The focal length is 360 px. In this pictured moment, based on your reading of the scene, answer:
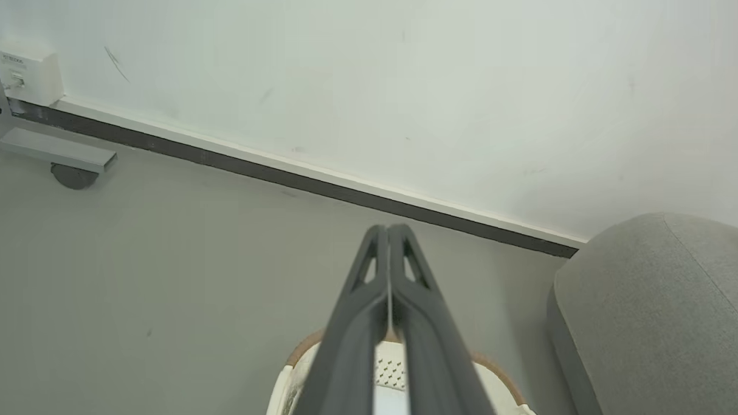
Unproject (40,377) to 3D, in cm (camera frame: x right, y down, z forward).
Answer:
(-39.8, 20.6, 42.7)

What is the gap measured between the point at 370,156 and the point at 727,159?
775 mm

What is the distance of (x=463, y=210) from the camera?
837mm

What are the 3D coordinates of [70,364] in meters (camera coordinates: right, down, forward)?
(-0.376, 0.198, 0.448)

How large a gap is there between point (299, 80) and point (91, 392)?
1.810ft

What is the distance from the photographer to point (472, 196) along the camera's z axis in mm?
819

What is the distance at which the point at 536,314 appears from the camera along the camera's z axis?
762 mm

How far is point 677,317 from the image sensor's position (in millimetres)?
443

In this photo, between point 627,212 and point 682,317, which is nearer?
point 682,317

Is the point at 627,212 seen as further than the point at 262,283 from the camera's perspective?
Yes

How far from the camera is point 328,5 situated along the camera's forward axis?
22.65 inches

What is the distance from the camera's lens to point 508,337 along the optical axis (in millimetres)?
694

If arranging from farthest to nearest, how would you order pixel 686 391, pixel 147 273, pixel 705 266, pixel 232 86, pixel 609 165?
pixel 609 165 → pixel 232 86 → pixel 147 273 → pixel 705 266 → pixel 686 391

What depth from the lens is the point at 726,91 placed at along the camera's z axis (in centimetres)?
63.5

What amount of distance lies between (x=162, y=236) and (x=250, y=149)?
23.8cm

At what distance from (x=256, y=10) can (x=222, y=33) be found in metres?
0.074

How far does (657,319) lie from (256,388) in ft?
1.817

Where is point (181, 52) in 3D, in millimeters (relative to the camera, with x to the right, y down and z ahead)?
(-328, -271, 630)

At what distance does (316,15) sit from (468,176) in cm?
43.9

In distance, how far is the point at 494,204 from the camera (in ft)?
2.741

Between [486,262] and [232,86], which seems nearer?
[232,86]

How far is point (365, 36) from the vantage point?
1.983 ft

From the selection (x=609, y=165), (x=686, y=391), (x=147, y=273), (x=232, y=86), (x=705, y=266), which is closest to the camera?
(x=686, y=391)
